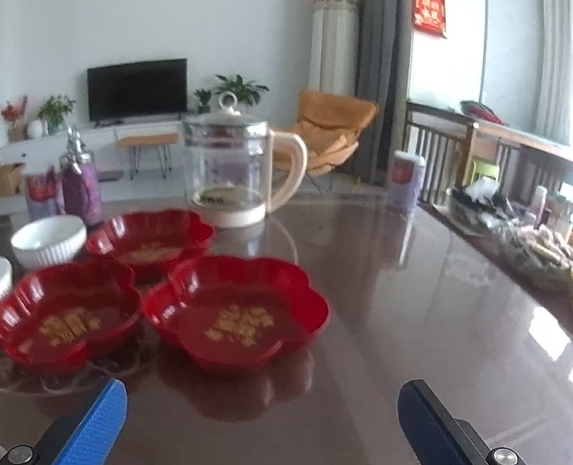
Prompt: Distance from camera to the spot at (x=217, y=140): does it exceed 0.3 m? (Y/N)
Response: Y

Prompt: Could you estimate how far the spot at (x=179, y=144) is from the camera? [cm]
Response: ~278.4 cm

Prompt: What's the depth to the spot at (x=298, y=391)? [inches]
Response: ~11.4 in

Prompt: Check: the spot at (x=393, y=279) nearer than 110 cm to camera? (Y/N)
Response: Y

